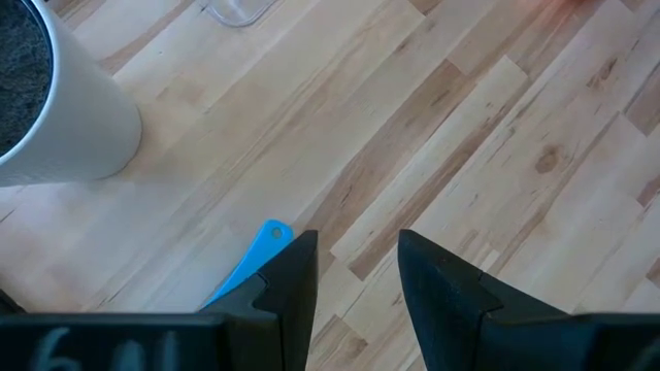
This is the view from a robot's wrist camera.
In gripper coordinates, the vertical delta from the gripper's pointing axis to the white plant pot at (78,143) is 0.3in up.
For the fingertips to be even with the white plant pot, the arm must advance 4.7in.
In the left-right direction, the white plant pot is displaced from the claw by 7.1in left.
